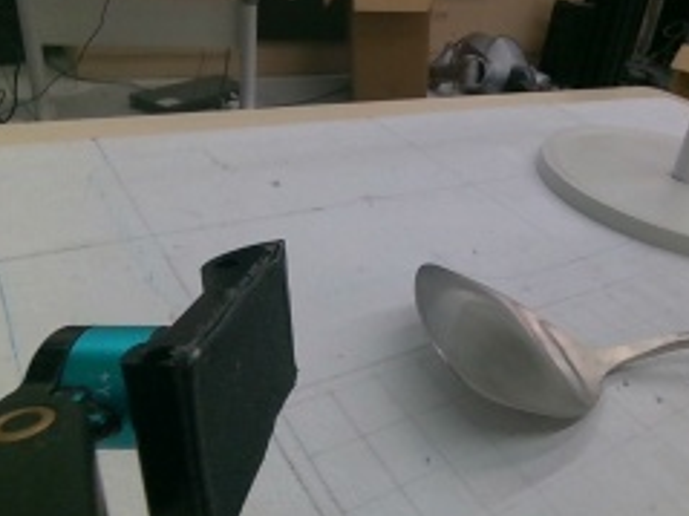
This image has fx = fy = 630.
Q1. Looking at this photo, what's the depth of pixel x=416, y=53 (centimeters)?
A1. 235.3

Q2. whether pixel x=341, y=485 is farther from the viewer than pixel x=12, y=500
True or false?
A2. True.

Q3. I want to know how far pixel x=10, y=70 is from the camera. Measure in centimeters.
A3. 224.0

Q4. Estimate depth: pixel x=405, y=191. Measure in centimeters.
A4. 39.1

Q5. Is it pixel x=534, y=7 or pixel x=376, y=456 that's closer to the camera?
A5. pixel x=376, y=456

Q6. What's the distance between pixel x=534, y=7 and pixel x=10, y=70 (centimeters)?
A6. 233.8

